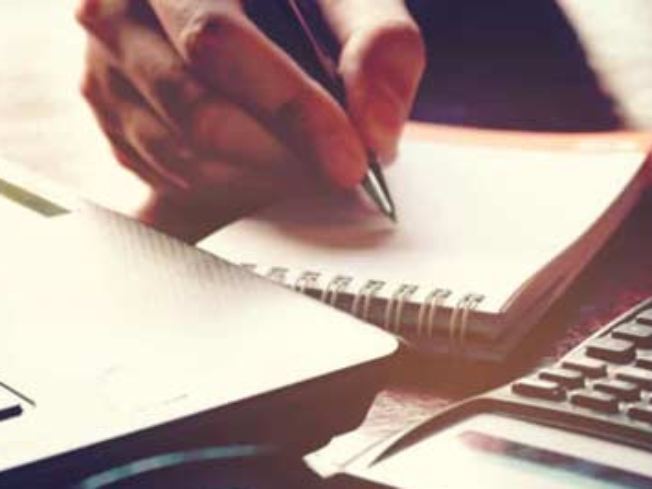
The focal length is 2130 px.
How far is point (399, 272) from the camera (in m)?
0.478
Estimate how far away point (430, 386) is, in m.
0.445
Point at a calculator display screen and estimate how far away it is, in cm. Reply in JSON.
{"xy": [566, 482], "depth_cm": 37.2}
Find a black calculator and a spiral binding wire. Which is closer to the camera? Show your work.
Black calculator: pixel (645, 464), depth ≈ 38.0 cm
Spiral binding wire: pixel (392, 302), depth ≈ 46.2 cm
Compare the depths: 38.0 < 46.2
Answer: black calculator
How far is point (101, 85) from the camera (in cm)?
62.4
